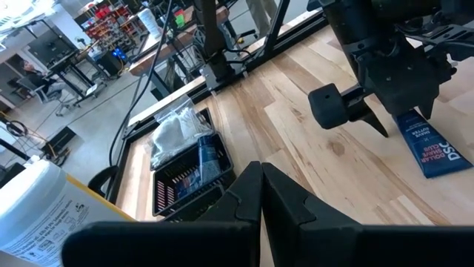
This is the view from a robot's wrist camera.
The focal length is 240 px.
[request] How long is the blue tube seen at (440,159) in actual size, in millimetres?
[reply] 95mm
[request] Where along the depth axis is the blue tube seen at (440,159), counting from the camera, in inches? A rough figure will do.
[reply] 11in
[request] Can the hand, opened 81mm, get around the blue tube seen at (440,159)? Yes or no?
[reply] yes
